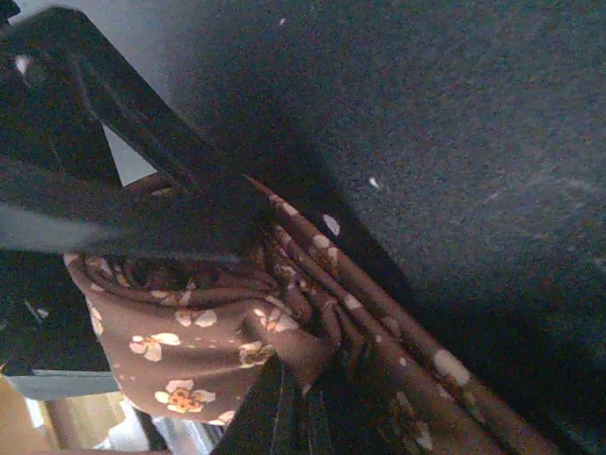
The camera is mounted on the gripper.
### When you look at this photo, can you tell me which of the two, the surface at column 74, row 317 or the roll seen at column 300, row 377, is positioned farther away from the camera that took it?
The surface at column 74, row 317 is further away.

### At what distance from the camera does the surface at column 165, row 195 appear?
The camera is 9.5 centimeters from the surface at column 165, row 195.

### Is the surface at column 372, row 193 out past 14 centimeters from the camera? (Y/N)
N

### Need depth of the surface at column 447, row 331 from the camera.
I'd estimate 7.0 centimeters.

